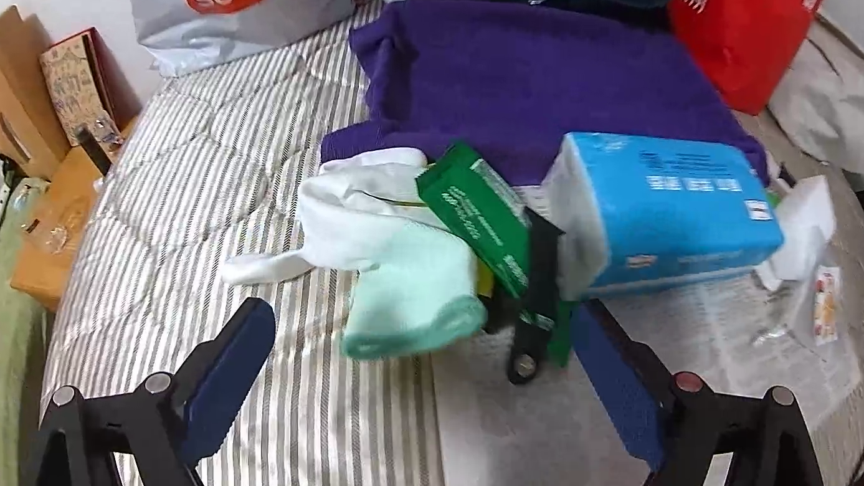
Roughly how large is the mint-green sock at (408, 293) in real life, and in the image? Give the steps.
Actual span ≈ 5.5 cm
Opposite edges: (400, 226), (416, 353)
Span in pixels = √((416 - 400)² + (353 - 226)²) = 128 px
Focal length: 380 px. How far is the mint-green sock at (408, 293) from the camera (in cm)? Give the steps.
Depth = focal length · actual span / span in pixels = 380 · 5.5 / 128 = 16.3 cm
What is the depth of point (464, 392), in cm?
17.2
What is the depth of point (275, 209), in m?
0.242
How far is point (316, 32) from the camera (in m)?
0.380
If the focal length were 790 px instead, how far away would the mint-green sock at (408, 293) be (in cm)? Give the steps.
Depth = focal length · actual span / span in pixels = 790 · 5.5 / 128 = 33.9 cm
